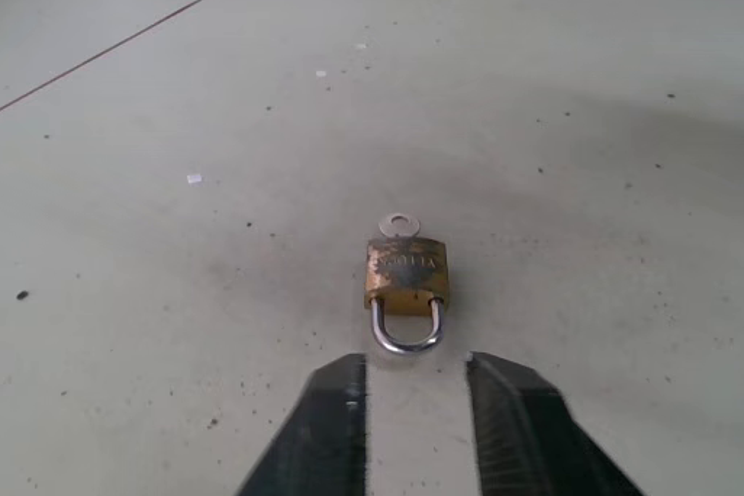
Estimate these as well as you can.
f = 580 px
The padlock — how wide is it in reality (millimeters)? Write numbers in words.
Twenty-three millimetres
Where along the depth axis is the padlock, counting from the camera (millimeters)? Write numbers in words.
One hundred sixty-two millimetres
